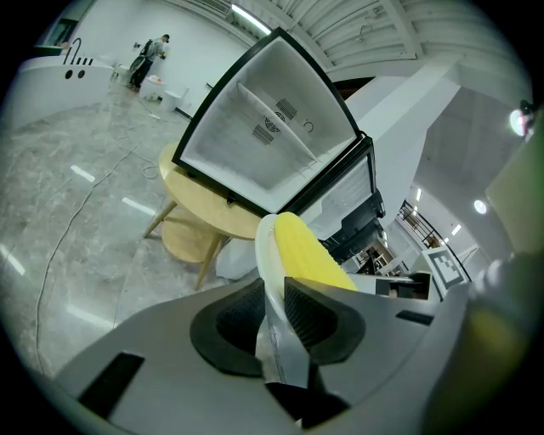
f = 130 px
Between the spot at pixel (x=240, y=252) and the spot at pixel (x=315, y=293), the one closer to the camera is the spot at pixel (x=315, y=293).
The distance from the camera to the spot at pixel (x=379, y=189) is 30.5 in.
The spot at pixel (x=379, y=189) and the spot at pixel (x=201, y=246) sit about 49.7 in from each other.
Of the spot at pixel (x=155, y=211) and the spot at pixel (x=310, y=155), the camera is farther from the spot at pixel (x=155, y=211).
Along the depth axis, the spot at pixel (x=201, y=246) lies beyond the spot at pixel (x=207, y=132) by 12.9 in.
